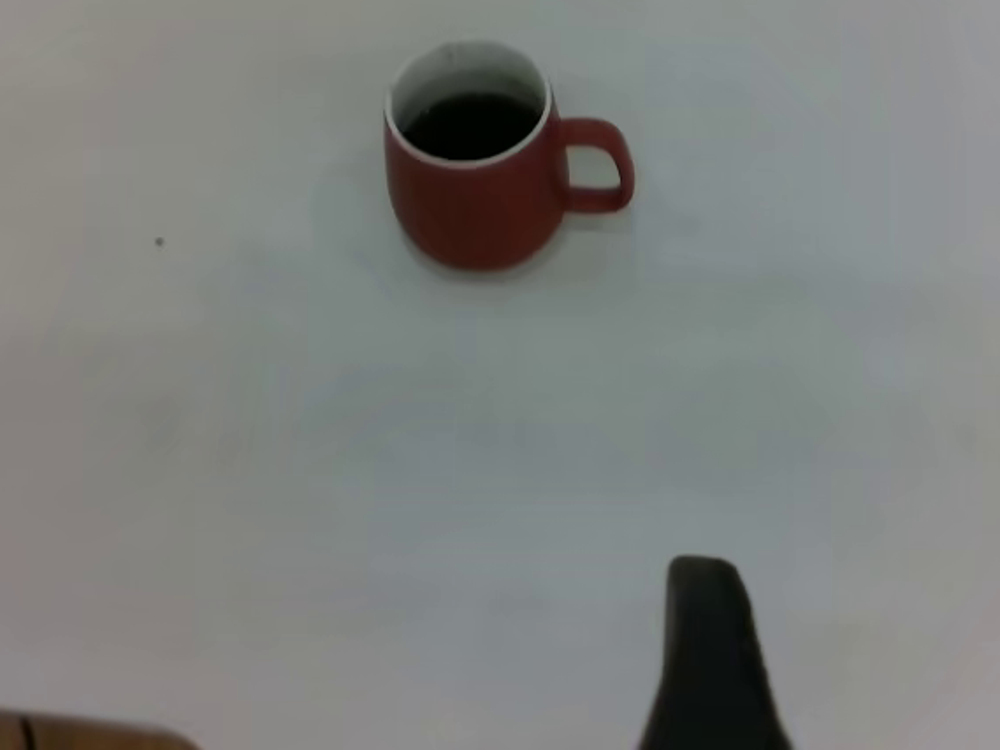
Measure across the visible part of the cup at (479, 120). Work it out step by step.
True span ≈ 11.2 cm
Endpoints: (440, 48), (545, 243)
Span in the image = √((545 − 440)² + (243 − 48)²) = 221 px
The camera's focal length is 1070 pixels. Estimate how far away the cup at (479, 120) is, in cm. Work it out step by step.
Depth = focal length × true span / span in the image = 1070 × 11.2 / 221 = 54.2 cm
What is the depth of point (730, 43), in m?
0.641
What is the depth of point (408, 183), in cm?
51.8
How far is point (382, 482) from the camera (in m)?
0.506
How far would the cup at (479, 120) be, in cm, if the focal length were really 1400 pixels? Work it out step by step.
Depth = focal length × true span / span in the image = 1400 × 11.2 / 221 = 71.0 cm
